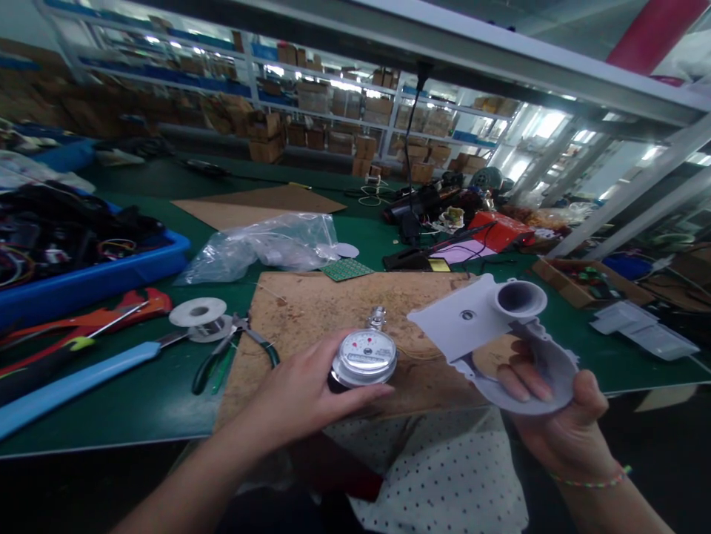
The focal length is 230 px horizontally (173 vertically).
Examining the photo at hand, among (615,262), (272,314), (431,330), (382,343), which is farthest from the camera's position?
(615,262)

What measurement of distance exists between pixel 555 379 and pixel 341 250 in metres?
0.488

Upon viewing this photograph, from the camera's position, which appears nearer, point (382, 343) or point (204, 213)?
point (382, 343)

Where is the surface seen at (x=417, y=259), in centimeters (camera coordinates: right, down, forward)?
(14.0, -2.3, 50.0)

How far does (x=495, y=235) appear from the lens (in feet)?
2.088

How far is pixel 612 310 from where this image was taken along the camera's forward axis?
0.395 metres

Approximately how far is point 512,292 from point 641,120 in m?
0.942

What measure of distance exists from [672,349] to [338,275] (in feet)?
2.165

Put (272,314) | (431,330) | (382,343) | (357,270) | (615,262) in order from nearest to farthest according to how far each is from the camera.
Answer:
(431,330) → (382,343) → (272,314) → (357,270) → (615,262)

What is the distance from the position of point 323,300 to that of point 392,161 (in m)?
4.347

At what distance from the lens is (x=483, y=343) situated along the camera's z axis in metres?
0.180

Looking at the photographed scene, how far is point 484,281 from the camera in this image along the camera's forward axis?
0.187 m

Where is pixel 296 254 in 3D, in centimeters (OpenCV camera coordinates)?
(-11.4, -3.1, 48.6)

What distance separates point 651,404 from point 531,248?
960 millimetres

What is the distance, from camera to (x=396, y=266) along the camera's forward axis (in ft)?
1.667

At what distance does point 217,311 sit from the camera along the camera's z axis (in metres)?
0.338

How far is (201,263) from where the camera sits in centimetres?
45.9

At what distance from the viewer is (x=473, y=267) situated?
57.2 centimetres

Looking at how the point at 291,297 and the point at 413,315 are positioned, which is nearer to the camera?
the point at 413,315

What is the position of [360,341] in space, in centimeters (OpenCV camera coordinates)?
(0.7, 11.0, 25.6)

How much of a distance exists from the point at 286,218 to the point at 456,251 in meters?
0.445

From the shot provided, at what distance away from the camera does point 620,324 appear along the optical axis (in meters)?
0.384

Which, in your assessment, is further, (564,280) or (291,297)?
(564,280)
